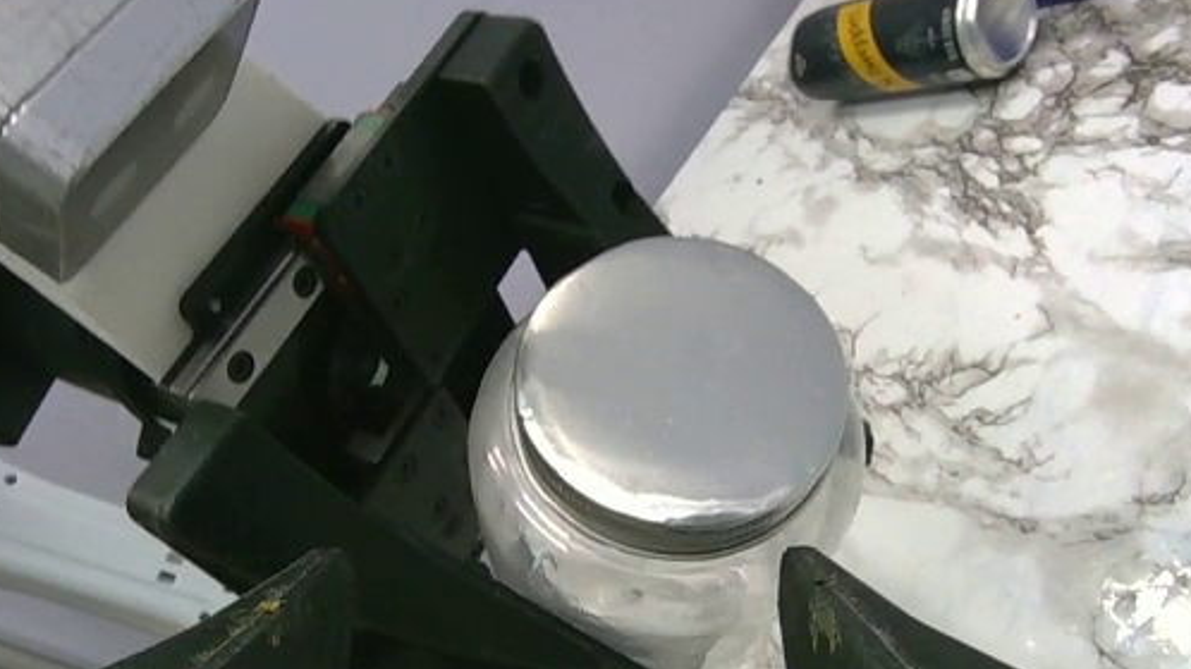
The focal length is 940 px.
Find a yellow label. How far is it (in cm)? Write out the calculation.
Position in the image: (864, 56)
Edge pixels: (845, 7), (890, 89)
Span in pixels = √((890 - 845)² + (89 - 7)²) = 94 px
True span ≈ 5.5 cm
Distance from the camera = focal length · true span / span in pixels = 940 · 5.5 / 94 = 55.0 cm
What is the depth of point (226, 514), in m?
0.14
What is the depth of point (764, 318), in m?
0.15
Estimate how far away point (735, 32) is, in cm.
75.3
